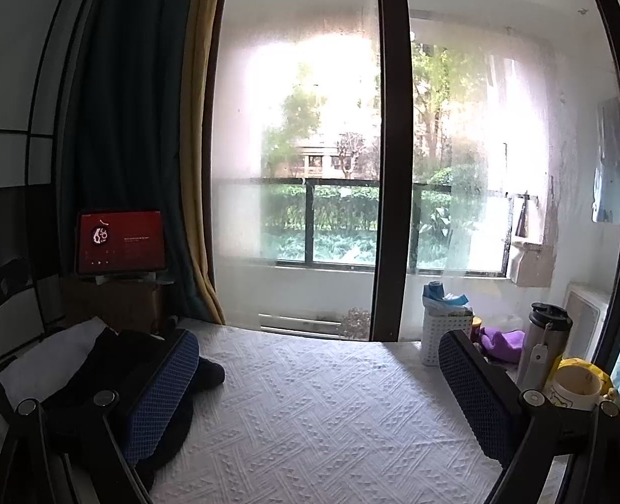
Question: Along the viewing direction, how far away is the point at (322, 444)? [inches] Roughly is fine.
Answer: 15

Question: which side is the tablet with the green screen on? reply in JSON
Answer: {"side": "left", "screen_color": "red", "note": "the screen is red, not green"}

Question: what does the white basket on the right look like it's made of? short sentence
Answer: It looks like it's made of plastic.

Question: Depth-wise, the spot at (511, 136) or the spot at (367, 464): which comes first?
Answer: spot at (367, 464)

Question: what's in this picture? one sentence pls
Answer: A wrist or gripper camera view of a white patterned cover in front of large glass doors, with a lit screen and dark cloth on the left, some containers on the right, and greenery outside.

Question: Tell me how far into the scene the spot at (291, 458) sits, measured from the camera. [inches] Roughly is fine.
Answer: 14

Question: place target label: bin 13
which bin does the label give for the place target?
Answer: bin 13

